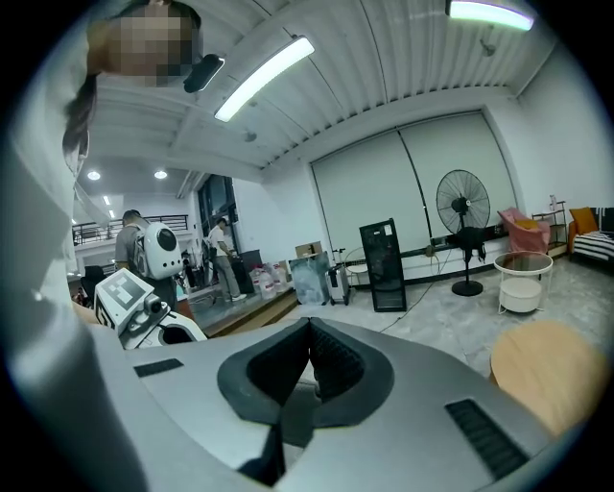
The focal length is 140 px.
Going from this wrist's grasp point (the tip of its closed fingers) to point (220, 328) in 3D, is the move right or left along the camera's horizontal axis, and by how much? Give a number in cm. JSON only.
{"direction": "left", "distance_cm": 119.6}

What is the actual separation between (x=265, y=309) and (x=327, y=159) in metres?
3.043

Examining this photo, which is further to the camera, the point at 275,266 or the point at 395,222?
the point at 275,266

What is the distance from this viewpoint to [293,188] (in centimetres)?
289.0

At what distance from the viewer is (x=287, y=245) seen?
3.173 metres

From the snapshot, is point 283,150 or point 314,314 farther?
point 283,150

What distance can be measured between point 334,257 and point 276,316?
1513mm

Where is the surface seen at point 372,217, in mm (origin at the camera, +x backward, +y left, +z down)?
(-2417, -1111, -543)

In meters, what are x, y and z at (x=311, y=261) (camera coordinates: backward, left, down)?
(-2.246, -0.019, 0.215)

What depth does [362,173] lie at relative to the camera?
2366 millimetres

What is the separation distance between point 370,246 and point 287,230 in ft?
6.531

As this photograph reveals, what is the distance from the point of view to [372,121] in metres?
1.828

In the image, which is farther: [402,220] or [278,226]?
[278,226]

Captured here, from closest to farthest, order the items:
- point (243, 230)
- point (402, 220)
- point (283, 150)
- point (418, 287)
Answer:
1. point (418, 287)
2. point (402, 220)
3. point (283, 150)
4. point (243, 230)

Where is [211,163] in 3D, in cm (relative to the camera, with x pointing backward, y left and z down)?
(-208.7, 177.6, -152.0)

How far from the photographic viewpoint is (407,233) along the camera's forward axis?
217.4 cm

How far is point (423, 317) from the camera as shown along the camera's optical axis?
120.1 cm

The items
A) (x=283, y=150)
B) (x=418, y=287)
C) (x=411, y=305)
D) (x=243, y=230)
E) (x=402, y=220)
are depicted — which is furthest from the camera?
(x=243, y=230)

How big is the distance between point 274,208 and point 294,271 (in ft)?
5.302

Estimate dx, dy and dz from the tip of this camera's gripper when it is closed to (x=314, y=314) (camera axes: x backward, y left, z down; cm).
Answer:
(-190.8, -6.7, 92.6)

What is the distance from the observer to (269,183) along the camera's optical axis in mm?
3170

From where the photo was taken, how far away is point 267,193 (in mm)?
3254

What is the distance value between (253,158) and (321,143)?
1.431 m

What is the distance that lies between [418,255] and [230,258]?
11.660ft

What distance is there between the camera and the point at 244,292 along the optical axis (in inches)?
114.99

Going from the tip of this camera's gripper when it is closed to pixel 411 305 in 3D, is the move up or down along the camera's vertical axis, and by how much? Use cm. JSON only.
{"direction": "down", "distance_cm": 65.2}

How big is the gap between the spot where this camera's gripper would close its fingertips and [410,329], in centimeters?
159.2
